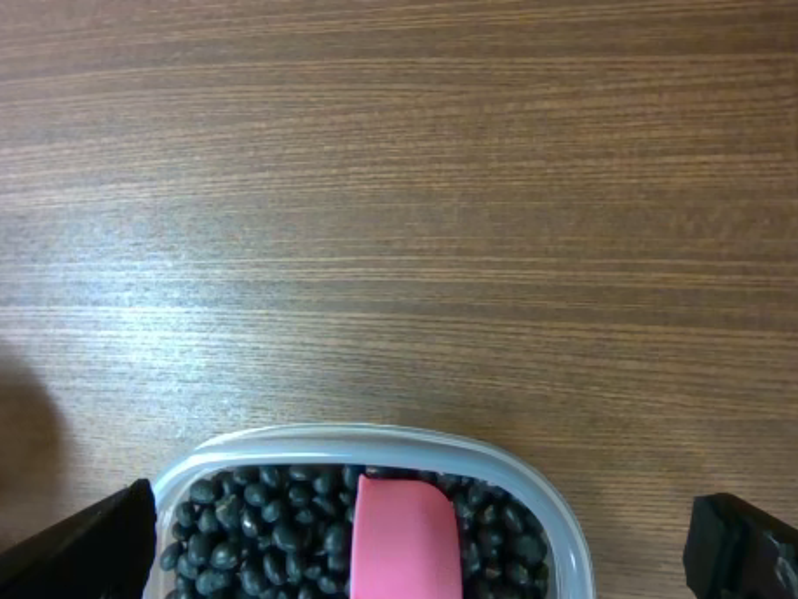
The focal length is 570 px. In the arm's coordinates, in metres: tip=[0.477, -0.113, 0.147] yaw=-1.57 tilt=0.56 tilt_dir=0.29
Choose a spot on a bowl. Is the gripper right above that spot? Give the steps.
Bowl: pixel (371, 444)
Spot straight below the gripper: (478, 449)
Gap right in the image ≈ -0.035 m
Gap up in the image ≈ 0.000 m
Image right, in the arm's axes = (cos(yaw), sin(yaw)) = (cos(-1.57), sin(-1.57)) = (0.001, -1.000)
Image up, in the arm's axes = (-sin(yaw), cos(yaw)) = (1.000, 0.001)
Move = gap right × image right + gap up × image up = -0.035 × (0.001, -1.000) + 0.000 × (1.000, 0.001) = (0.000, 0.035) m
New position = tip + move = (0.477, -0.113) + (0.000, 0.035) = (0.477, -0.078) m
Length of the move = √(0.000² + 0.035²) = 0.035 m
Lined up (within 0.02 m)? 0.035 ≥ 0.02, so no
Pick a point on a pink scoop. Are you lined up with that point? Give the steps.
Pink scoop: pixel (406, 575)
Spot straight below the gripper: (478, 449)
Gap right in the image ≈ -0.022 m
Gap up in the image ≈ -0.039 m
Image right, in the arm's axes = (cos(yaw), sin(yaw)) = (cos(-1.57), sin(-1.57)) = (0.001, -1.000)
Image up, in the arm's axes = (-sin(yaw), cos(yaw)) = (1.000, 0.001)
Move = gap right × image right + gap up × image up = -0.022 × (0.001, -1.000) + (-0.039) × (1.000, 0.001) = (-0.039, 0.022) m
New position = tip + move = (0.477, -0.113) + (-0.039, 0.022) = (0.438, -0.091) m
Length of the move = √((-0.039)² + 0.022²) = 0.045 m
Lined up (within 0.02 m)? 0.045 ≥ 0.02, so no
